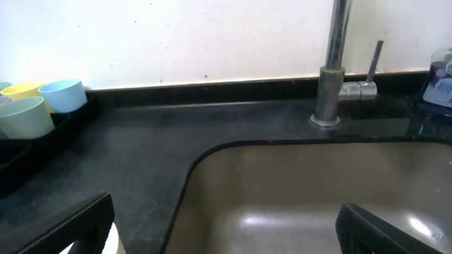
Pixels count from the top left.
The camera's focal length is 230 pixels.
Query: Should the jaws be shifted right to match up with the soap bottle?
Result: Yep
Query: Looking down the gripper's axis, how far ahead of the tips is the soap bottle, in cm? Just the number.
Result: 29.3
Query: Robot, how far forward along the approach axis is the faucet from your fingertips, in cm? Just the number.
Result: 27.3
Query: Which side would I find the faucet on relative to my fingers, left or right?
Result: right
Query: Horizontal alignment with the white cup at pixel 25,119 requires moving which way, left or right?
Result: left
